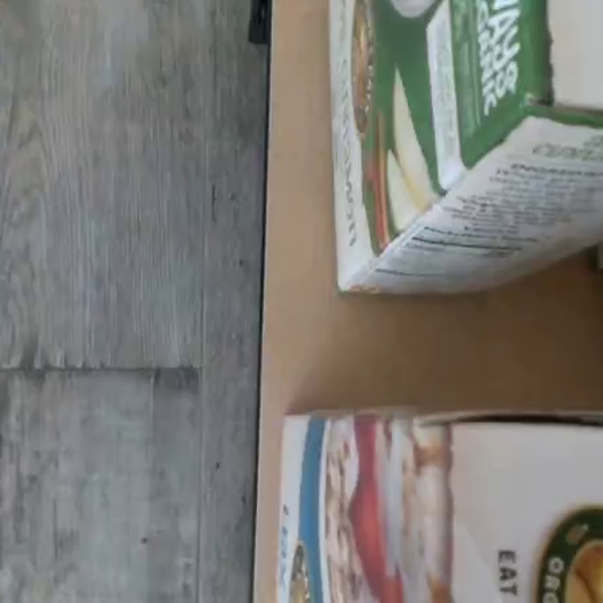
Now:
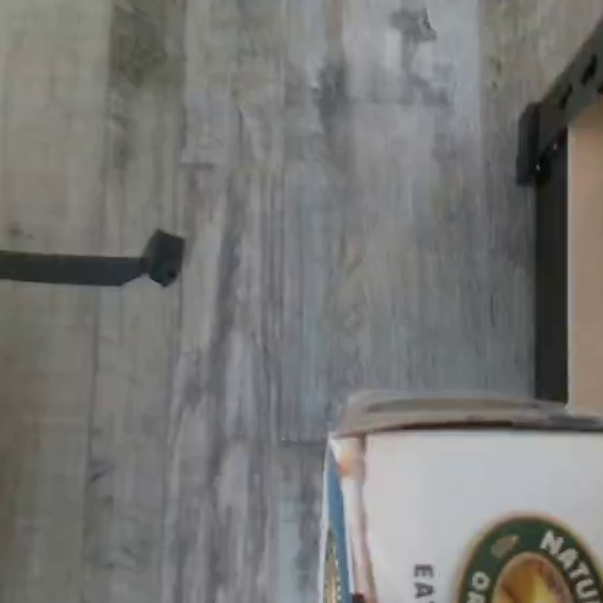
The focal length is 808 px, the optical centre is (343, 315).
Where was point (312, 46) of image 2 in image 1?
out of view
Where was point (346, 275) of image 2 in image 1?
[17, 149]
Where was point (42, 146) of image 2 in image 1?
out of view
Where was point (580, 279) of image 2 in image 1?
[283, 137]
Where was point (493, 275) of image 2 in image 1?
[216, 156]
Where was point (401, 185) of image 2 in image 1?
[98, 36]
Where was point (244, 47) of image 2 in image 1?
out of view
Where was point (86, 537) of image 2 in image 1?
out of view
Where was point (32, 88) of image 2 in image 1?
out of view
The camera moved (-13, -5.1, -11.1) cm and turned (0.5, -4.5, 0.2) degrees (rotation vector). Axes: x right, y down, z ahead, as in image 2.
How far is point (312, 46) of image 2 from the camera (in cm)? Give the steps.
Match in image 1: out of view, so can't triangulate
Estimated depth ≈ 54.6 cm
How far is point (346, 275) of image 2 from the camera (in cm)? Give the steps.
Match in image 1: (17, 149)
Lens distortion: small
Without the rotation = (17, 149) rotated by (-0.5, 4.5, -0.2) degrees = (89, 162)
Shift in x = 89 - 346 = -257 px
Pixels from centre = 89 - 343 = -254 px
Depth = (focal length * move right - pixels from centre * move ahead) / shift = (808 * (-13) - (-254) * (-11.1)) / (-257) = (-10504 - 2819.4) / (-257) = -13323.4 / (-257) = 51.8 cm
